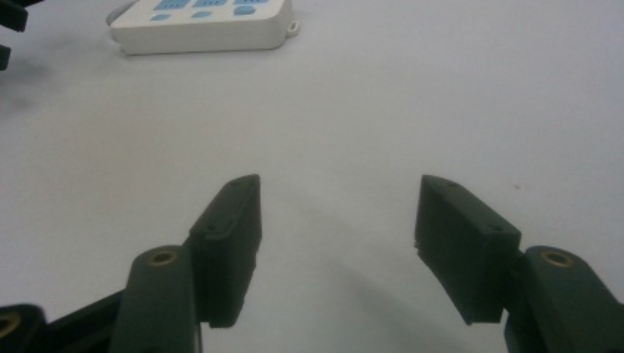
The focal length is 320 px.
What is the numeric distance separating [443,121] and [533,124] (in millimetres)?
51

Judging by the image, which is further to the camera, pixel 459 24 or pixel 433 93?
pixel 459 24

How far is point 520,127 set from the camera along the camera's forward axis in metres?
0.191

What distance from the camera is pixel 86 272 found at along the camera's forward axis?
0.524 feet

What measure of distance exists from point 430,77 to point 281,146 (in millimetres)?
123

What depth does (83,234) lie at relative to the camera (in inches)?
6.94

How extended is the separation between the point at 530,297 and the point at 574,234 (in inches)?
4.46

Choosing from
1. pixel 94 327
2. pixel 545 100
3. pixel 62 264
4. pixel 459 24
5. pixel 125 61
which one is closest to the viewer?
pixel 94 327

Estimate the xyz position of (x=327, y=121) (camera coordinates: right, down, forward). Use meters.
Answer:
(0.011, -0.037, 0.215)

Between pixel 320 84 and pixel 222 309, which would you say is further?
pixel 320 84

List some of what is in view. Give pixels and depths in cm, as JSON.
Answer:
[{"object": "power strip", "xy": [205, 25], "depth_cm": 27.9}]

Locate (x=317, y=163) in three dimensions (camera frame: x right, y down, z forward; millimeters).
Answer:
(3, -7, 191)

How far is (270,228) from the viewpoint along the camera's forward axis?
165 mm

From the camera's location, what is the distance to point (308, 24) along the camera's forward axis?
31.4 cm

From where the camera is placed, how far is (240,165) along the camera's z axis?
197 millimetres

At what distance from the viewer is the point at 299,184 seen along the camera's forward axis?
182 mm

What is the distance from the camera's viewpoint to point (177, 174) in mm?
199

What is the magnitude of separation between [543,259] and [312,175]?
0.428ft
